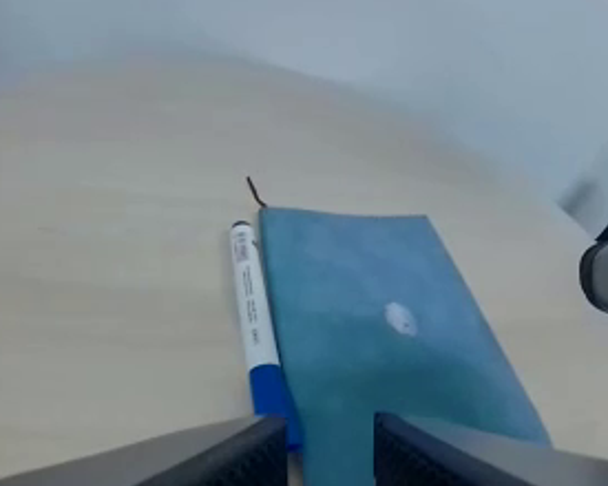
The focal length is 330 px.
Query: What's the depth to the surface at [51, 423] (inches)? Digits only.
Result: 4.7
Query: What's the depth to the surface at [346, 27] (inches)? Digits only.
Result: 27.3
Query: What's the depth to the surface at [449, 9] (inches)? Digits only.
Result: 26.9
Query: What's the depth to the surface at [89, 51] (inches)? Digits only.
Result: 24.9
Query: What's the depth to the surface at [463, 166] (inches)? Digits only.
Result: 22.0
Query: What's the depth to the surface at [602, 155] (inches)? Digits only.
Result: 41.7
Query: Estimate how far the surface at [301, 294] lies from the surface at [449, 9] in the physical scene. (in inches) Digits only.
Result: 33.5
